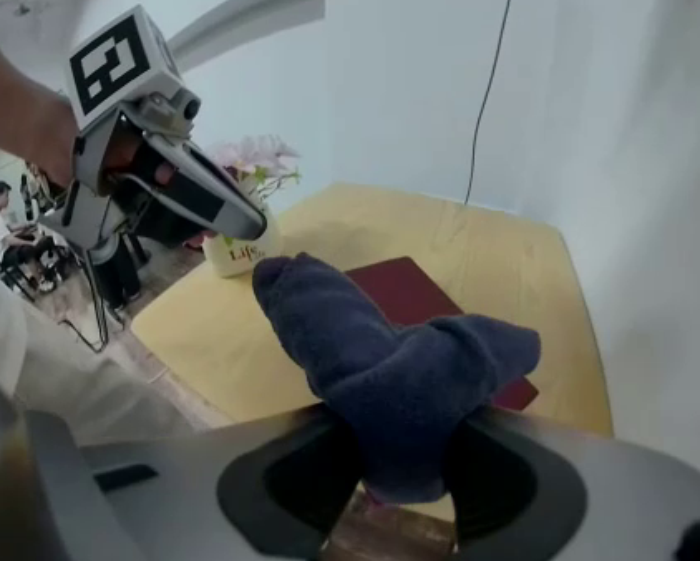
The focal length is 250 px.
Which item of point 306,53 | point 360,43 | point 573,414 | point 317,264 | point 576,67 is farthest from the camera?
point 306,53

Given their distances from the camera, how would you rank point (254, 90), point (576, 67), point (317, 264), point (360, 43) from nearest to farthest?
point (317, 264) → point (576, 67) → point (360, 43) → point (254, 90)

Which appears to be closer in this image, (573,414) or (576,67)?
(573,414)

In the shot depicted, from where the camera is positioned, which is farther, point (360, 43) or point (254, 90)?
point (254, 90)

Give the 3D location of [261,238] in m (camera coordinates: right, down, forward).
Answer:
(-0.134, -0.063, 0.375)

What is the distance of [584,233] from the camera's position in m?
0.337

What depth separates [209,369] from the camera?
0.263m

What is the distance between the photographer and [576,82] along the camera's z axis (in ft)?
1.141

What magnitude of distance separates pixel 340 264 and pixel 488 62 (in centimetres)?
66.2

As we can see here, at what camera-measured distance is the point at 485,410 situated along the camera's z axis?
3.09 inches

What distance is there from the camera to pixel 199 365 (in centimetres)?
26.7

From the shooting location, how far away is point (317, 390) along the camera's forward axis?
0.096 m

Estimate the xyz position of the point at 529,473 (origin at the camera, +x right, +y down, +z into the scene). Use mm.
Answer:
(43, 50, 44)

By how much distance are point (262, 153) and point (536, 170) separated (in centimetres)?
66.3

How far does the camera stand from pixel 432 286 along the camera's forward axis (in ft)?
0.912

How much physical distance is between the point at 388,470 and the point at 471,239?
446 millimetres

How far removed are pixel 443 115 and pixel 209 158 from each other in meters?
0.669

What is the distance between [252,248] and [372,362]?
1.088ft

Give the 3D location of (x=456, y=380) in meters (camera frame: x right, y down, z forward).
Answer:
(0.036, 0.036, 0.079)

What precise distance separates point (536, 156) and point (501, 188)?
0.455 feet

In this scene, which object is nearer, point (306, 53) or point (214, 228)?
point (214, 228)

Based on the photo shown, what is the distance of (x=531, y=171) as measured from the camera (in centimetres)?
53.4

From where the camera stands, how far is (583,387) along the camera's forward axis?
0.644ft
